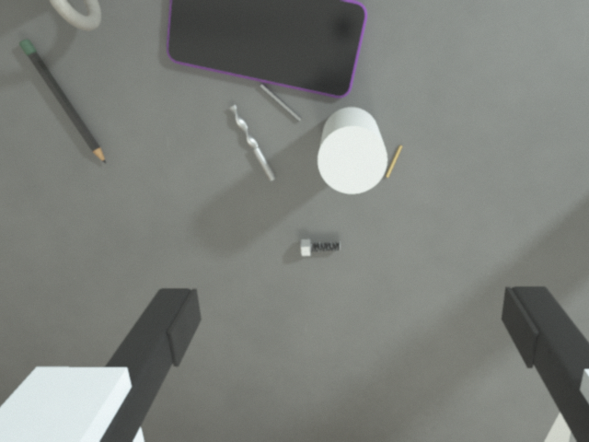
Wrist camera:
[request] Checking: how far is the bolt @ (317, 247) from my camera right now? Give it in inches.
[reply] 17.9 in
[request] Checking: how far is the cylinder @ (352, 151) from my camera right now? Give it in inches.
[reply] 13.3 in
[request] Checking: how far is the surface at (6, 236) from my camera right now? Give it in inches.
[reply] 19.5 in
